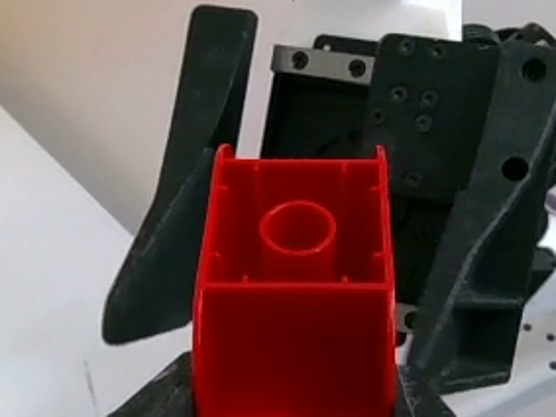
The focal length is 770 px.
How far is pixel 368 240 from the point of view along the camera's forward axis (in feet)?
0.459

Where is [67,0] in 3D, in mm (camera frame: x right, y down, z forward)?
(-220, -216, 854)

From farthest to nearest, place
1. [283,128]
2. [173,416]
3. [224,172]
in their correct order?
[283,128], [224,172], [173,416]

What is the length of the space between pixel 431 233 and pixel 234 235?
11.7cm

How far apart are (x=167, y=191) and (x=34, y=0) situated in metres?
0.717

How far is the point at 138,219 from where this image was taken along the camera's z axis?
88.8 centimetres

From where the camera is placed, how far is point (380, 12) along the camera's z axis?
10.41 inches

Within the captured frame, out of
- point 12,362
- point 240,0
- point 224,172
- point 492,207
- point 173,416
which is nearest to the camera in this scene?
point 173,416

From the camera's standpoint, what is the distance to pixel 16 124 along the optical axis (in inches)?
33.10

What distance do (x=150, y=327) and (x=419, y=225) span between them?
93 mm

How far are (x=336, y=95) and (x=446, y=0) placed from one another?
0.047 meters

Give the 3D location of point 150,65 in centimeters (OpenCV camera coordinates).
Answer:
(-13.3, -14.8, 84.3)

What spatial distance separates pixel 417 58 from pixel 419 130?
0.91 inches

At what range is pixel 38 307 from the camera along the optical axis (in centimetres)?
64.7

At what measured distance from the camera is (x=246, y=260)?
142 millimetres

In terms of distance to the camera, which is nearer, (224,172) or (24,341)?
(224,172)

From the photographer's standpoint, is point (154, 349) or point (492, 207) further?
point (154, 349)

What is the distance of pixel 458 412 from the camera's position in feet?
1.744

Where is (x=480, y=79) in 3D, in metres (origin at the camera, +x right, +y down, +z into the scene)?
(0.062, -0.039, 0.237)

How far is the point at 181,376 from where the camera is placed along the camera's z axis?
0.131m

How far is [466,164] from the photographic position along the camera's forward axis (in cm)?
23.4

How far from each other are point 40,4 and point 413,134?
714 millimetres

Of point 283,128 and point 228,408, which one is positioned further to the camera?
point 283,128
